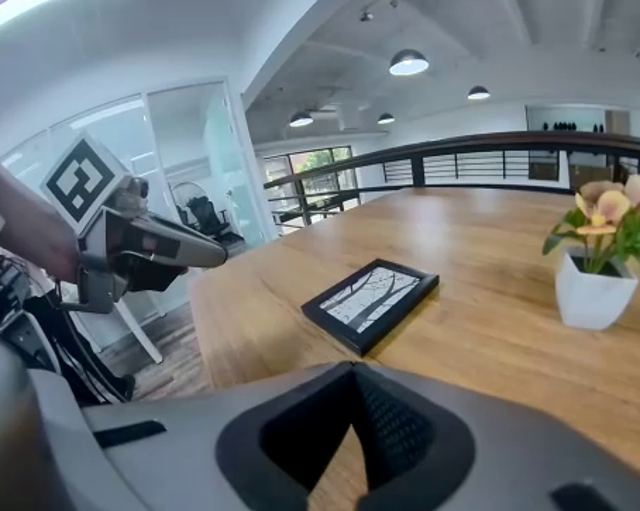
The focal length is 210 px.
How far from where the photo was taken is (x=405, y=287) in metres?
0.25

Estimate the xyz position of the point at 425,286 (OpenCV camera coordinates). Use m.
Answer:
(0.131, 0.039, 0.244)

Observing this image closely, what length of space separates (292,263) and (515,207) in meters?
0.60

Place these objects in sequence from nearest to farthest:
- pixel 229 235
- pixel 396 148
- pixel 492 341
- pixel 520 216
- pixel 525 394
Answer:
1. pixel 525 394
2. pixel 492 341
3. pixel 520 216
4. pixel 396 148
5. pixel 229 235

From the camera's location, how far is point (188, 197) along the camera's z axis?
3.82m

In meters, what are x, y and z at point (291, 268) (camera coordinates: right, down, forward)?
(-0.059, 0.025, 0.431)

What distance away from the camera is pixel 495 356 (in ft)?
0.45

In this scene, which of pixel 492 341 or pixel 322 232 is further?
pixel 322 232

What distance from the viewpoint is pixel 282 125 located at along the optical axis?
14.807 ft

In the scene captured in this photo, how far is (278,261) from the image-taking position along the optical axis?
486 millimetres

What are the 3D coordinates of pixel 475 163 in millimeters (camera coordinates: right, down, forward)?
(3915, -2421, 4349)

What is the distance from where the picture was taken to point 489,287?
214 millimetres

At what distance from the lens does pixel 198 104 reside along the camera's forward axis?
7.592ft

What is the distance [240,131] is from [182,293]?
2003 mm

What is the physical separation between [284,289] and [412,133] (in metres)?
6.68

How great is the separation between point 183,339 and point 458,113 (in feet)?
22.44

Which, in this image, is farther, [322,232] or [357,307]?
[322,232]

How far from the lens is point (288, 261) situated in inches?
18.51

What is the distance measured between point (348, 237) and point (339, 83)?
5.11m

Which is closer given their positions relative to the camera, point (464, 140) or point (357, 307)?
point (357, 307)

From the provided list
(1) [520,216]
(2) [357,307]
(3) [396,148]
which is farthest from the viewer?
(3) [396,148]

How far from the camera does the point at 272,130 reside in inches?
175.49

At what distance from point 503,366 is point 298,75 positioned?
4948 mm
